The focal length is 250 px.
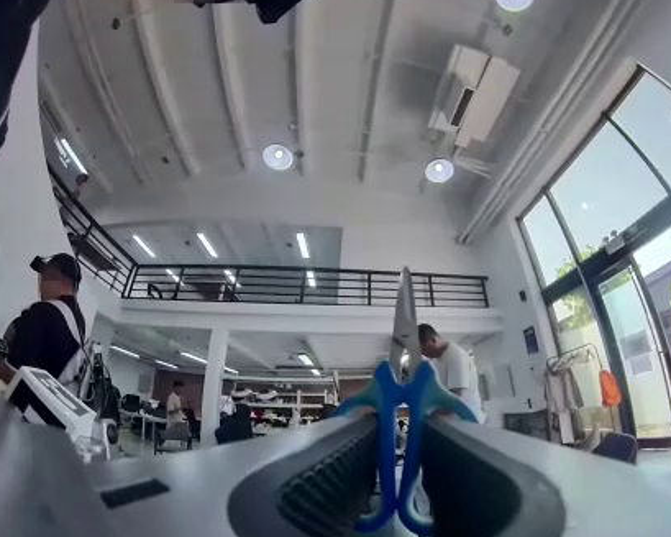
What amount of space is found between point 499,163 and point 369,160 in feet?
9.399

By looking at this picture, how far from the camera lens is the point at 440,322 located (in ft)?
13.530

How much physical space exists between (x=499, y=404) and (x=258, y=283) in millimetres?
5453

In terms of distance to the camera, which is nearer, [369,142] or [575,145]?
[575,145]

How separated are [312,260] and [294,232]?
106.1 cm

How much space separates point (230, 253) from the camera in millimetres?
7884

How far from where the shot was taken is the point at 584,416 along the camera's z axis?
2010 mm

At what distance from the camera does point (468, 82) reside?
9.075 ft

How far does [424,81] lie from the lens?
12.636ft

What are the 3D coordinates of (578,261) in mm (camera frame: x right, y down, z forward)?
(3570, -201, 2560)

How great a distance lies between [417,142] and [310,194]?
2799mm

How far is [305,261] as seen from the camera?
7.817 m

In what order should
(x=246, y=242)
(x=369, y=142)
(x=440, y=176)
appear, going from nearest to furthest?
(x=440, y=176)
(x=369, y=142)
(x=246, y=242)

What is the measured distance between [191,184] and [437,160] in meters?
6.309

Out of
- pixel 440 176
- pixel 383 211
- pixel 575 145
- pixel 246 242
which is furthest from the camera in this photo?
pixel 246 242

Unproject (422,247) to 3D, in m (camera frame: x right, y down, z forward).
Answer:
(1.919, -0.507, 5.293)

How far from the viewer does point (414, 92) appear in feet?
13.390

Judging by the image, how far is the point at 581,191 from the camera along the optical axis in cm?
256.4

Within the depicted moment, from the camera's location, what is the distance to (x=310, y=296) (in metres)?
4.956

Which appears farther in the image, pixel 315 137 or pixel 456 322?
pixel 315 137

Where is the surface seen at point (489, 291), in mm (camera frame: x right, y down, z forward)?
(3260, 452, 4554)

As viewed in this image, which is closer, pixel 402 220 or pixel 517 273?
pixel 517 273

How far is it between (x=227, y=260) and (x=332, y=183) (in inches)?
169.03
